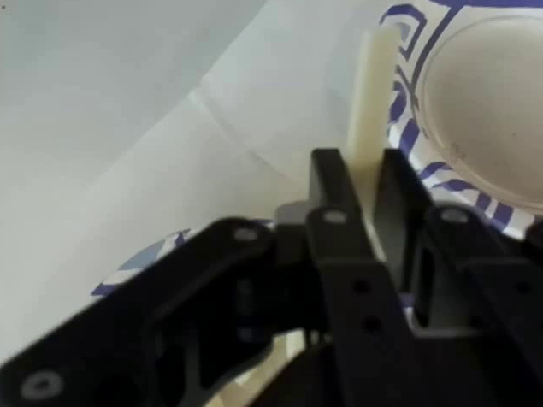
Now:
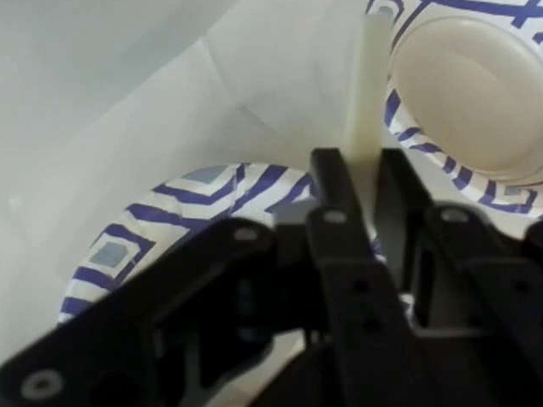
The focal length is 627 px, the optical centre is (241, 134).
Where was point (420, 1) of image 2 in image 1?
[448, 7]
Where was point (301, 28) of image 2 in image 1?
[313, 62]
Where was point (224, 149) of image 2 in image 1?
[232, 205]
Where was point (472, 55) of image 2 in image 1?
[523, 60]
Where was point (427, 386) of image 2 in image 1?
on the gripper
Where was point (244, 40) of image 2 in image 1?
[249, 85]
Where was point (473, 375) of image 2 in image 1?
on the gripper
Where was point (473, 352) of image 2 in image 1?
on the gripper
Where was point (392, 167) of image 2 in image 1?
on the gripper
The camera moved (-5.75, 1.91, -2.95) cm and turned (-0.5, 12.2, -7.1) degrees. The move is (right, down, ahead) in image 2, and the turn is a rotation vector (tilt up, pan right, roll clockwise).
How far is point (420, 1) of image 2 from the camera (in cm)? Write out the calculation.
In image 1: (448, 7)
Lens distortion: small
Without the rotation = (448, 7) rotated by (0.5, -12.2, 7.1) degrees = (322, 25)
Parallax in x = 322 - 420 = -98 px
Pixels from centre = 322 - 241 = 81 px
Depth = (focal length · move right - pixels from centre · move ahead) / parallax = (627 · (-5.75) - 81 · (-2.95)) / (-98) = (-3605.25 - (-238.95)) / (-98) = -3366.3 / (-98) = 34.4 cm
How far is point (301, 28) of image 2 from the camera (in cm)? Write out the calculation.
In image 1: (313, 62)
Lens distortion: small
Without the rotation = (313, 62) rotated by (0.5, -12.2, 7.1) degrees = (188, 58)
Parallax in x = 188 - 301 = -113 px
Pixels from centre = 188 - 241 = -53 px
Depth = (focal length · move right - pixels from centre · move ahead) / parallax = (627 · (-5.75) - (-53) · (-2.95)) / (-113) = (-3605.25 - 156.35) / (-113) = -3761.6 / (-113) = 33.3 cm
